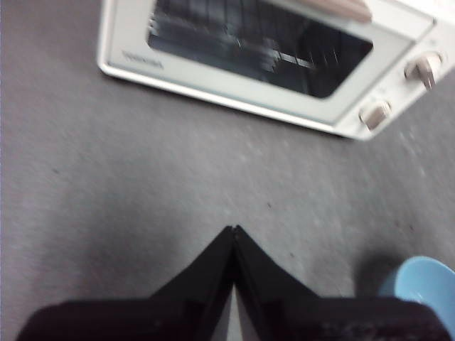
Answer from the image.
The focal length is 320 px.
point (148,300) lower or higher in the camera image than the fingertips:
lower
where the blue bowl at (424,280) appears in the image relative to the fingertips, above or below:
below
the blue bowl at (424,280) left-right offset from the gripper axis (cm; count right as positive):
21
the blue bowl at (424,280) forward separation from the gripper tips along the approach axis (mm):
170
